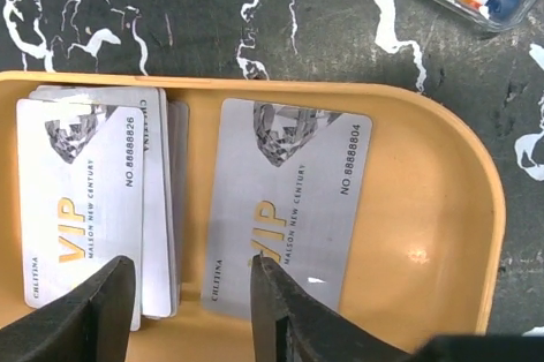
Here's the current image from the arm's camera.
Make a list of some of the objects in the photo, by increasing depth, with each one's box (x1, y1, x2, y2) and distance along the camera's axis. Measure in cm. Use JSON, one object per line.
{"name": "white VIP card", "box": [202, 99, 372, 319], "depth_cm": 18.2}
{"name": "white VIP card", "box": [17, 99, 144, 330], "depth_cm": 18.5}
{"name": "white VIP card", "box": [30, 85, 176, 318], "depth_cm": 18.5}

